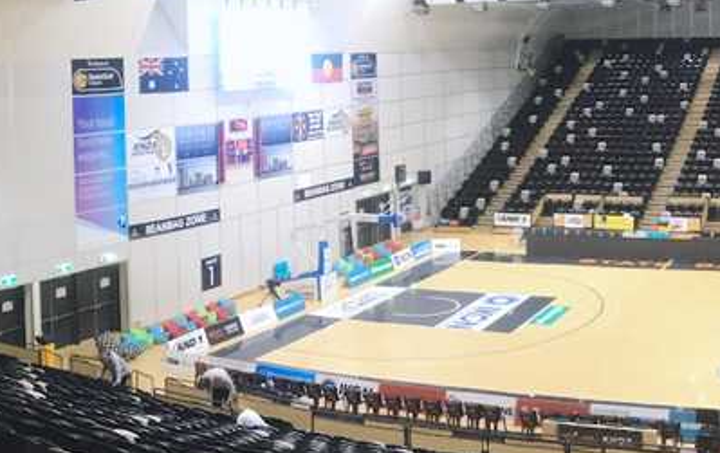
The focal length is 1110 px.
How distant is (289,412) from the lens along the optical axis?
56.2 ft

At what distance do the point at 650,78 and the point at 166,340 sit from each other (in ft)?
81.3

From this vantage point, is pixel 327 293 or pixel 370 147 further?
pixel 370 147

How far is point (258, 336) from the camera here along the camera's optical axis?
24.1 m

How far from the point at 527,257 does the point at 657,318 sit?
7.66 m

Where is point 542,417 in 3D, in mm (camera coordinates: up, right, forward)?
(-2767, 2607, 16905)

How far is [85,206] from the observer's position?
2351 cm

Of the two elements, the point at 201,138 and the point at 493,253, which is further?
the point at 493,253

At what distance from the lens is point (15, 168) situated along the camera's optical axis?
21797 millimetres

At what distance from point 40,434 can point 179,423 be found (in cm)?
466

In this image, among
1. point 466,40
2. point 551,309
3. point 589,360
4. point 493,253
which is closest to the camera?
point 589,360

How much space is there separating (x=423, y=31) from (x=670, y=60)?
1122cm

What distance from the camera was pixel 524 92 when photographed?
44356mm

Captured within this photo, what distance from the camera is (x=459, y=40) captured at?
3910 cm

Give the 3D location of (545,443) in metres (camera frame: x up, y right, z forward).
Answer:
(-2.79, 2.37, 15.09)

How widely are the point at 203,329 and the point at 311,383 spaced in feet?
15.7

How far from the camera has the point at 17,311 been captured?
2230 cm

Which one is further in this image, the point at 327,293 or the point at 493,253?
the point at 493,253

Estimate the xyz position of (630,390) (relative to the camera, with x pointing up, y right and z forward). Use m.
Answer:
(-2.67, 4.39, 19.24)

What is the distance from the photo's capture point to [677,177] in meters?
36.1

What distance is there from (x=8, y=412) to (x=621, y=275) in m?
23.2

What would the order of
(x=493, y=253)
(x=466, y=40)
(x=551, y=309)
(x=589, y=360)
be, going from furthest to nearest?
(x=466, y=40)
(x=493, y=253)
(x=551, y=309)
(x=589, y=360)

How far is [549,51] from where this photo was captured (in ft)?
149
